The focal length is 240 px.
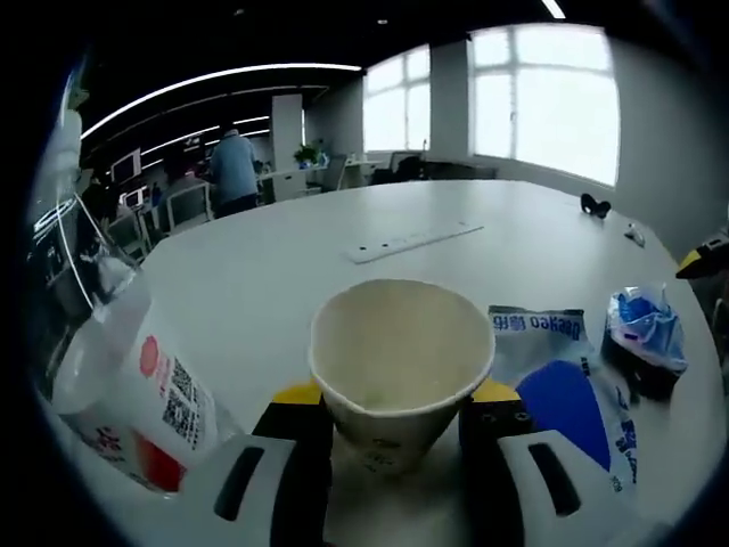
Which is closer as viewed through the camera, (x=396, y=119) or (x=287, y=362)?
(x=287, y=362)

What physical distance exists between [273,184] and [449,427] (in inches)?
119.34

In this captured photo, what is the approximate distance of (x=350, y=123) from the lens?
409.8cm

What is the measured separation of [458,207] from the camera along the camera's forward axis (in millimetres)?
588

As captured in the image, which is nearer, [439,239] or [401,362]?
[401,362]

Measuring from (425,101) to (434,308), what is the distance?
3.65 m

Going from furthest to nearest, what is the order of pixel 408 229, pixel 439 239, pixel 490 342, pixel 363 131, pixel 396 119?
pixel 363 131, pixel 396 119, pixel 408 229, pixel 439 239, pixel 490 342

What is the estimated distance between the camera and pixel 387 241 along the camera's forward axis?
1.256 feet

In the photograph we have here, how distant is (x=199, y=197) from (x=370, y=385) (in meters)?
2.44

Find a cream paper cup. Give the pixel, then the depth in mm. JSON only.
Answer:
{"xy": [401, 370], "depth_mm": 116}

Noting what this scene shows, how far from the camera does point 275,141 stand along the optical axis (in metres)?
4.28

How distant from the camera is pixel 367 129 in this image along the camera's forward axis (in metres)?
3.85

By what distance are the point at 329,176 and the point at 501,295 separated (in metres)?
2.10

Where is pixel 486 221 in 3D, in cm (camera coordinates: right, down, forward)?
(21.8, -13.0, 48.8)

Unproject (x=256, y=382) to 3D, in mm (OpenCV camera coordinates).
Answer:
(-97, 76, 150)

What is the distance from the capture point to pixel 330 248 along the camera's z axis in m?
0.36

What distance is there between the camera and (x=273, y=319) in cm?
21.4

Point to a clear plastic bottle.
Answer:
(120, 382)

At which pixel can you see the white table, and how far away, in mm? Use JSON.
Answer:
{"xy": [285, 274], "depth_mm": 294}

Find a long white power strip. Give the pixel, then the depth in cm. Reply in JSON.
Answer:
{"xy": [416, 239], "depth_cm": 38.5}

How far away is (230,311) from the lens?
0.22 m

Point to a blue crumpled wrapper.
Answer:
(647,336)
